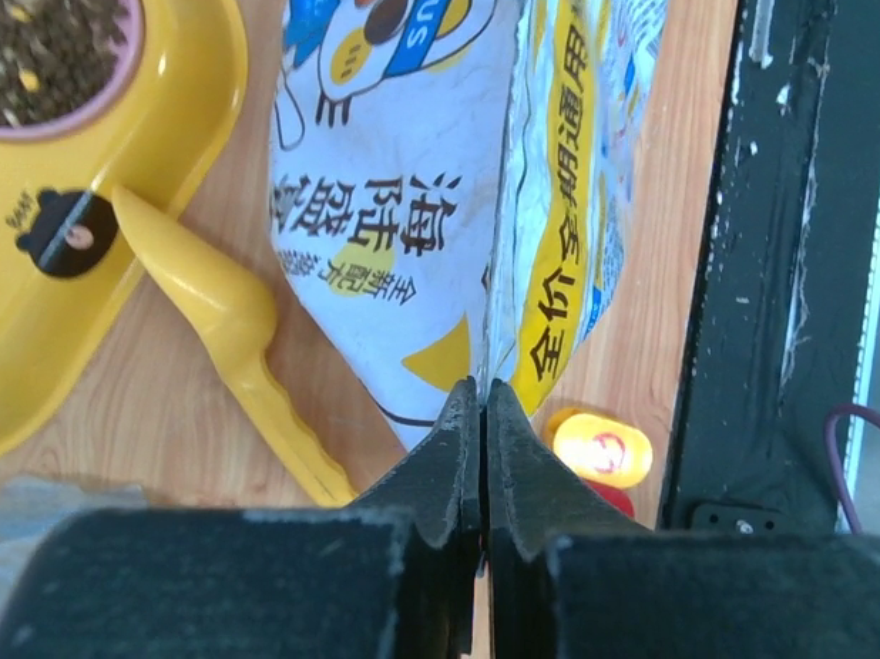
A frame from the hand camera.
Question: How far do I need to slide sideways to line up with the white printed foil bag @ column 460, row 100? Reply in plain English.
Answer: About 0.8cm left, I think.

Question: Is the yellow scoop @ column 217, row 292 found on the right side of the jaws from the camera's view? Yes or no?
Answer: no

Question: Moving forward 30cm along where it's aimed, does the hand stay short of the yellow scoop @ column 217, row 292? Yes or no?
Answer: no

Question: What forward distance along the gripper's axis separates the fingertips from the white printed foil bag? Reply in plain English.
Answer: Approx. 8.2cm.

